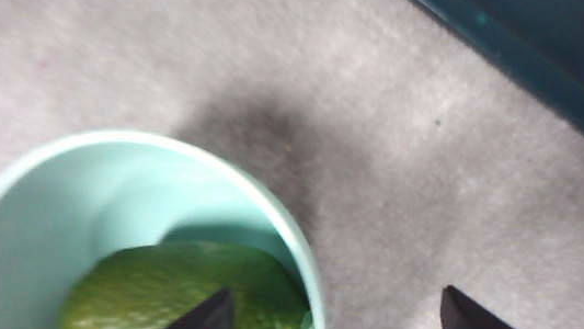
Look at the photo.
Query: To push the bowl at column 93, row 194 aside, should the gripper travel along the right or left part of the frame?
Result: Left.
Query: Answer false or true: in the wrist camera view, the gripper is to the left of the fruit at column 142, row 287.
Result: False.
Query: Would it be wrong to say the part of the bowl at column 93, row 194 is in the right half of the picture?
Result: Yes.
